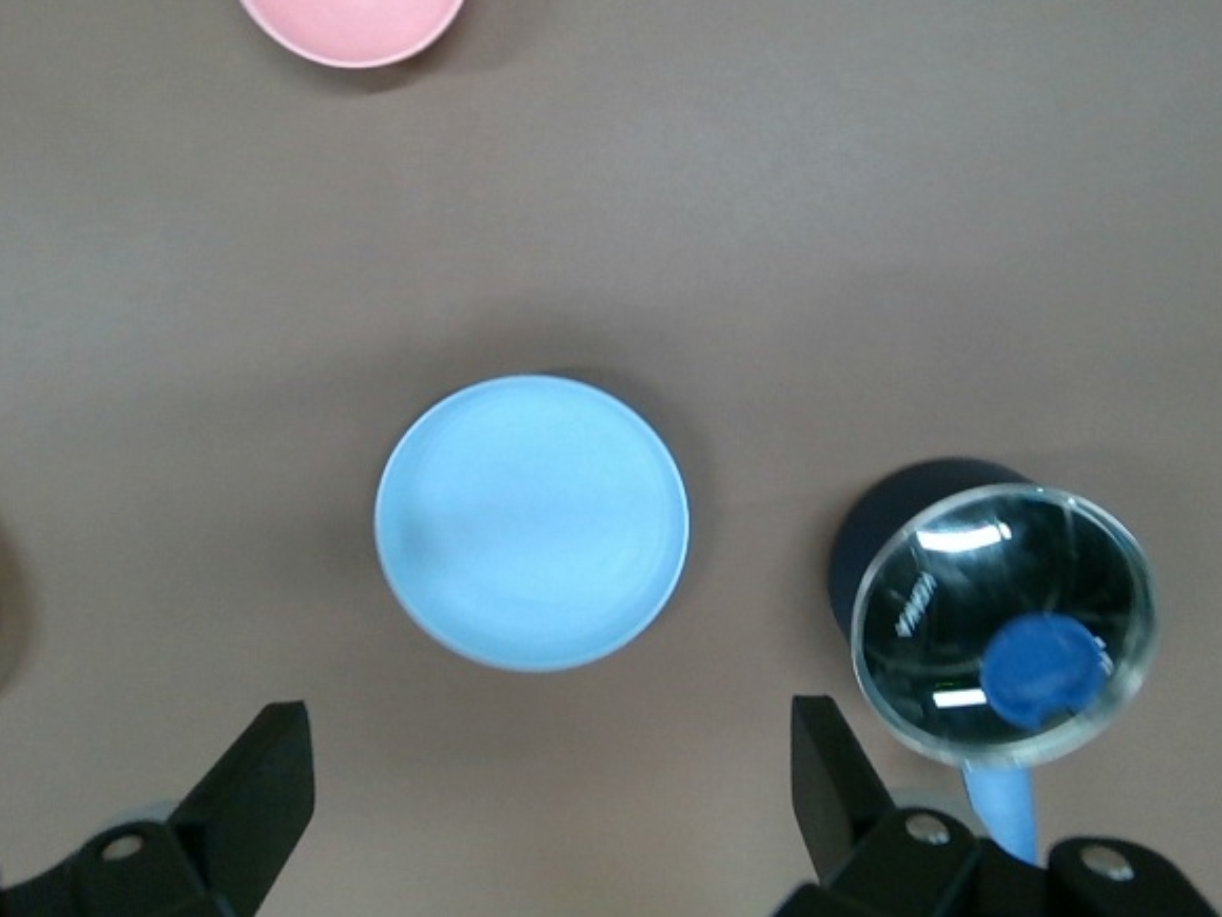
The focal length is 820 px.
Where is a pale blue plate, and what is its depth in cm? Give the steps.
Location: (531, 509)
Endpoints: (376, 522), (687, 522)
Apparent span = 687 - 376 = 311 px
Real span ≈ 19.9 cm
Depth = focal length · real span / apparent span = 820 · 19.9 / 311 = 52.5 cm
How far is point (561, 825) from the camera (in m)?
0.580
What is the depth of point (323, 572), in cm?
55.1
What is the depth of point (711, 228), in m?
0.497
